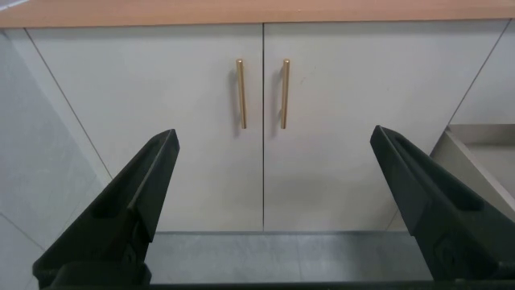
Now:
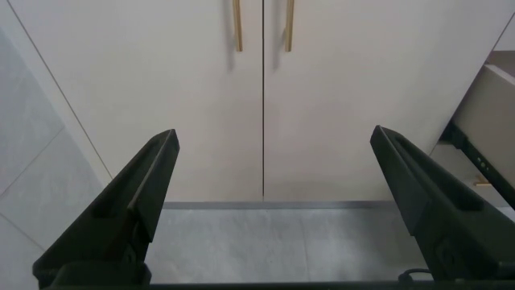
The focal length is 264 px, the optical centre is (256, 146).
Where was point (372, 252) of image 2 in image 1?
[359, 274]
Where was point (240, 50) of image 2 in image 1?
[244, 127]
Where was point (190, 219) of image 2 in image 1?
[198, 243]
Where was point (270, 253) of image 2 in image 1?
[269, 275]
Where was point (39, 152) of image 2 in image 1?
[76, 201]
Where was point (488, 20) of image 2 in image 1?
[443, 104]
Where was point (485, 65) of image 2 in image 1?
[447, 131]
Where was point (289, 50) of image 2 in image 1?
[284, 127]
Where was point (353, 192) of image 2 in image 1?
[341, 223]
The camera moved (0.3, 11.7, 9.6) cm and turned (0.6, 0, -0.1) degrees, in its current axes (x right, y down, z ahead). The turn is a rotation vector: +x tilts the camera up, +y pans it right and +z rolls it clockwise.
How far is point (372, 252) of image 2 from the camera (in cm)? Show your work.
Match in image 1: (359, 274)
Lens distortion: small
With the camera's turn undone = (359, 274) rotated by (-0.6, 0, 0.1) degrees = (359, 278)
Parallax in y = 278 − 252 = 26 px
Pixels from centre = 278 − 146 = 132 px
Depth = (focal length × move down − pixels from centre × move ahead) / parallax = (264 × 11.7 − 132 × 9.6) / 26 = (3088.8 − 1267.2) / 26 = 1821.6 / 26 = 70.1 cm
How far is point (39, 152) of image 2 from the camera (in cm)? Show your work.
Match in image 1: (76, 201)
Lens distortion: small
With the camera's turn undone = (76, 201) rotated by (-0.6, 0, 0.1) degrees = (75, 204)
Parallax in y = 204 − 152 = 52 px
Pixels from centre = 204 − 146 = 58 px
Depth = (focal length × move down − pixels from centre × move ahead) / parallax = (264 × 11.7 − 58 × 9.6) / 52 = (3088.8 − 556.8) / 52 = 2532 / 52 = 48.7 cm
